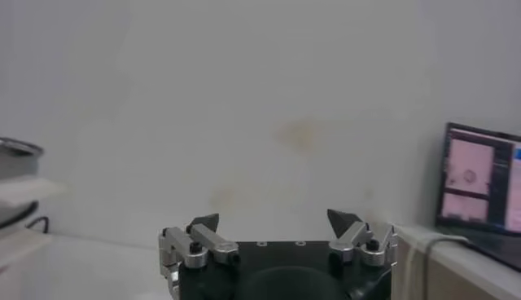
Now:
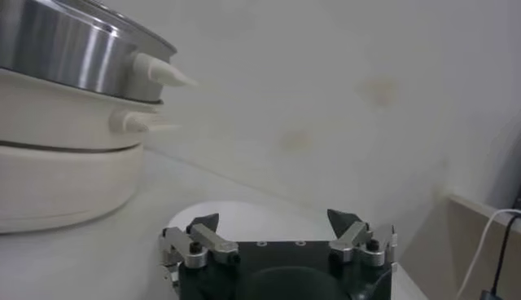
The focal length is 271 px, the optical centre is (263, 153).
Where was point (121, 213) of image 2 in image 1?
out of view
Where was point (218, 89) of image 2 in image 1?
[131, 158]
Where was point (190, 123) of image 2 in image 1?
[106, 199]
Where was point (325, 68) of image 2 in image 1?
[237, 121]
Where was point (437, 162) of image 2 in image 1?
[363, 192]
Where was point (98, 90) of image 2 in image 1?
out of view
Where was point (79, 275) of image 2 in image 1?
out of view
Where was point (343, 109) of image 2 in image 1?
[263, 158]
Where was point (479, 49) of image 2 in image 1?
[376, 83]
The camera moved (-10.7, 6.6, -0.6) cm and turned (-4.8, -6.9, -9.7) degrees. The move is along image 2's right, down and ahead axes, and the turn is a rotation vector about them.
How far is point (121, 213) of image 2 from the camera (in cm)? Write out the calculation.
Match in image 1: out of view, so can't triangulate
Depth by eye ~ 35.1 cm
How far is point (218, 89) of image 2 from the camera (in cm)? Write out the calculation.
Match in image 1: (131, 158)
Lens distortion: small
Without the rotation = (131, 158) rotated by (4.8, 6.9, 9.7) degrees = (171, 117)
Parallax in x = 171 - 218 = -47 px
Pixels from centre = 171 - 263 = -92 px
Depth = (focal length * move right - pixels from centre * move ahead) / parallax = (271 * (-10.7) - (-92) * (-0.6)) / (-47) = (-2899.7 - 55.2) / (-47) = -2954.9 / (-47) = 62.9 cm
